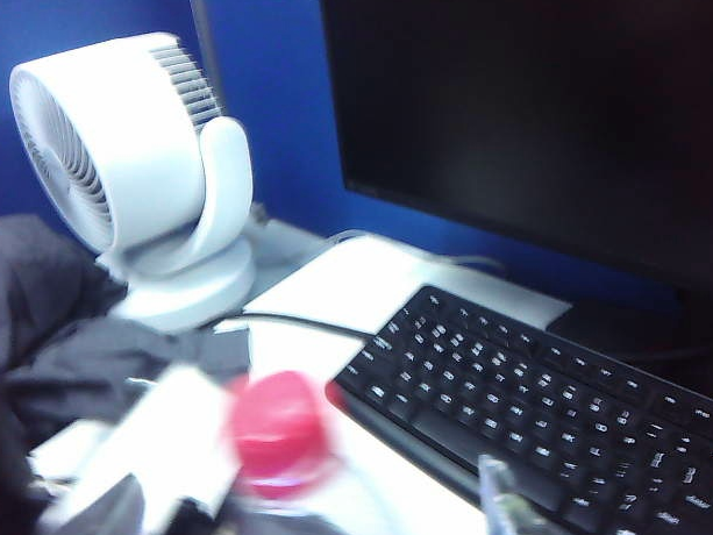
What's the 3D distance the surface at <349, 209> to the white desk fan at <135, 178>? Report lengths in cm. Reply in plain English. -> Going straight from the surface at <349, 209> to the white desk fan at <135, 178> covers 28.6cm.
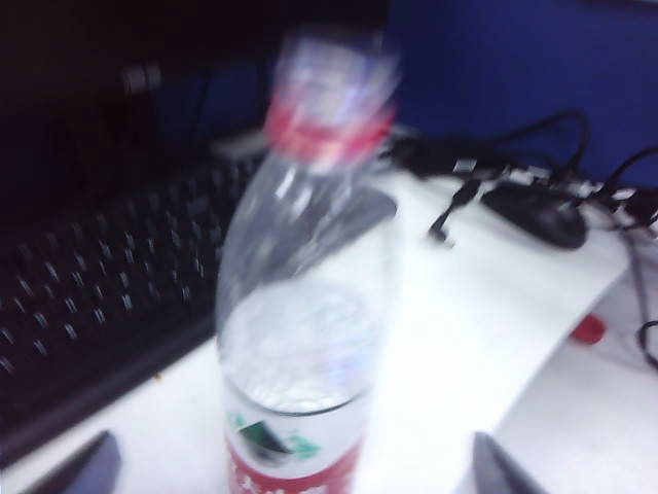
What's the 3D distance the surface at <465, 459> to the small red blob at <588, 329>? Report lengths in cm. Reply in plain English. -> Going straight from the surface at <465, 459> to the small red blob at <588, 329> covers 24.4cm.
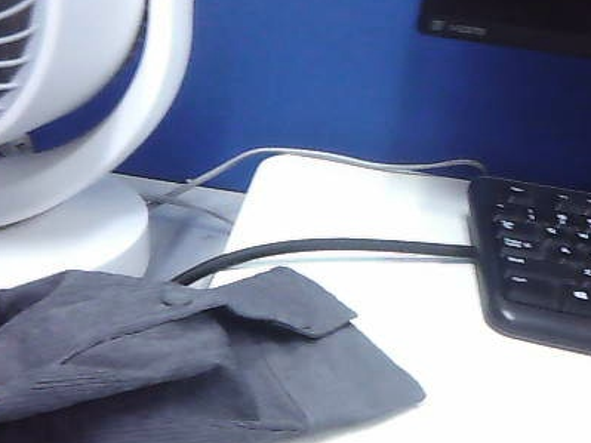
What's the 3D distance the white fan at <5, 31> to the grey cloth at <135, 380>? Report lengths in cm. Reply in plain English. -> Going straight from the white fan at <5, 31> to the grey cloth at <135, 380> covers 16.3cm.
